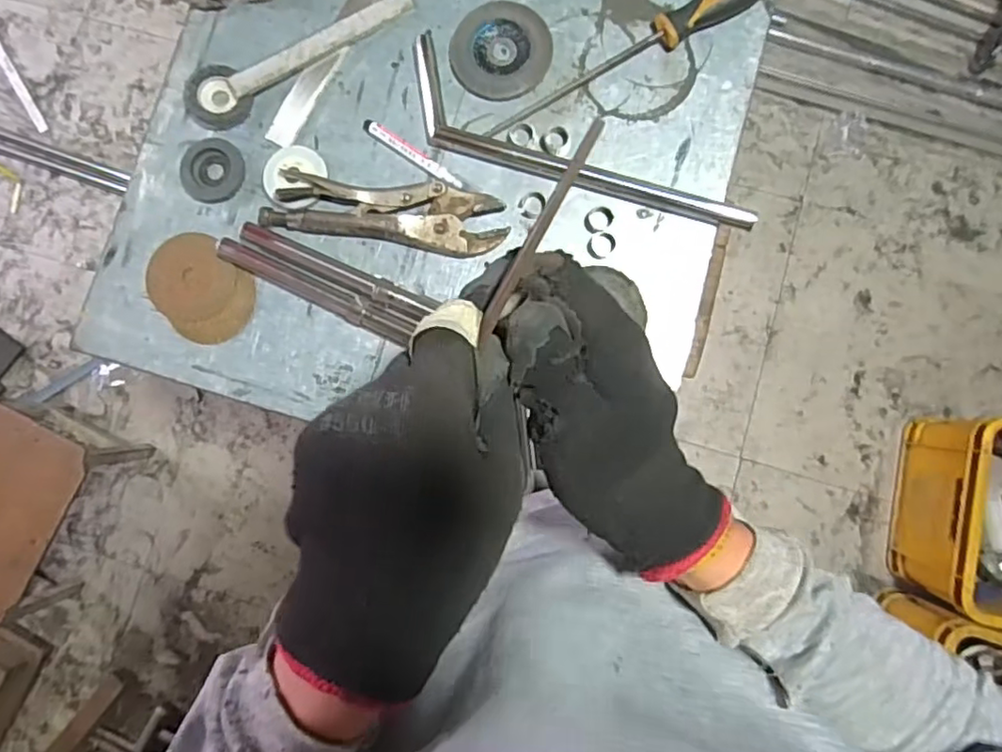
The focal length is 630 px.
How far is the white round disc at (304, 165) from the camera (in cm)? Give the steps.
Edge pixels: (262, 176), (327, 176)
Real span across the line of sight ≈ 6.1 cm
Span in pixels = 327 − 262 = 65 px
Distance from the camera = focal length × real span / span in pixels = 630 × 6.1 / 65 = 59.1 cm
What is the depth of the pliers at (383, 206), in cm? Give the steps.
Edge pixels: (275, 192), (508, 231)
Real span across the line of sight ≈ 21.6 cm
Span in pixels = √((508 − 275)² + (231 − 192)²) = 236 px
Distance from the camera = focal length × real span / span in pixels = 630 × 21.6 / 236 = 57.7 cm
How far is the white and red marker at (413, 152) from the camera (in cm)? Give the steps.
Edge pixels: (363, 123), (463, 188)
Real span across the line of sight ≈ 11.1 cm
Span in pixels = √((463 − 363)² + (188 − 123)²) = 119 px
Distance from the camera = focal length × real span / span in pixels = 630 × 11.1 / 119 = 58.8 cm
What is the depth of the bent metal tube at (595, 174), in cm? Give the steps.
Edge pixels: (415, 44), (749, 229)
Real span across the line of sight ≈ 35.3 cm
Span in pixels = √((749 − 415)² + (229 − 44)²) = 382 px
Distance from the camera = focal length × real span / span in pixels = 630 × 35.3 / 382 = 58.2 cm
